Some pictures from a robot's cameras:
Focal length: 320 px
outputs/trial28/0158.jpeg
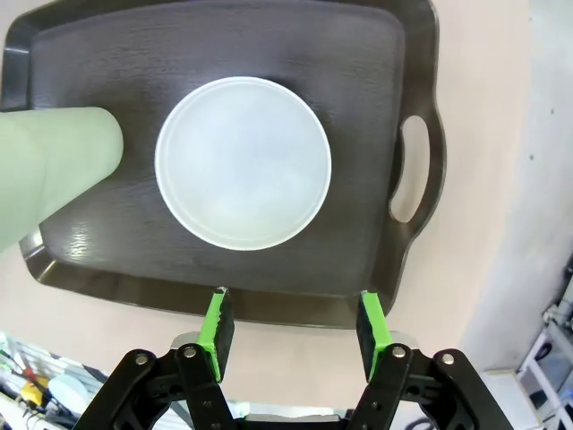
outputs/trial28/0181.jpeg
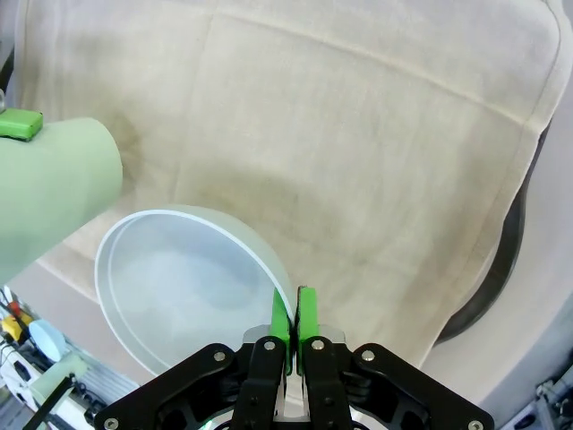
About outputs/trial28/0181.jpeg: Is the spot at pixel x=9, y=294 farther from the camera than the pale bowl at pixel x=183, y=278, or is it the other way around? the spot at pixel x=9, y=294
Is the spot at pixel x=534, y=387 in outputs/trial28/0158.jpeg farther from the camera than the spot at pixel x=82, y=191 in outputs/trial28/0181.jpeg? yes
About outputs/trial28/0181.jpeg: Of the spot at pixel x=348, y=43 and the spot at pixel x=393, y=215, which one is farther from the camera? the spot at pixel x=393, y=215
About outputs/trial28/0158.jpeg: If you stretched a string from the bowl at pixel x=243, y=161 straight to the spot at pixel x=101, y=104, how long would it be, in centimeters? ~13.9 cm
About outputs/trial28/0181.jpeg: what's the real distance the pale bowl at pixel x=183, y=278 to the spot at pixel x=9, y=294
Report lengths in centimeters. ~82.8 cm
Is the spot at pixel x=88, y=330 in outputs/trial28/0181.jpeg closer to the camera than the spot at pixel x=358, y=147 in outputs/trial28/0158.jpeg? no
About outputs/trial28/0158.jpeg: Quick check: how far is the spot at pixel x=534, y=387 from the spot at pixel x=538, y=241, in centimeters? ~122.1 cm
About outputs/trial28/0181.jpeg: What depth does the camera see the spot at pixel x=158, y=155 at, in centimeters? ~20.7 cm
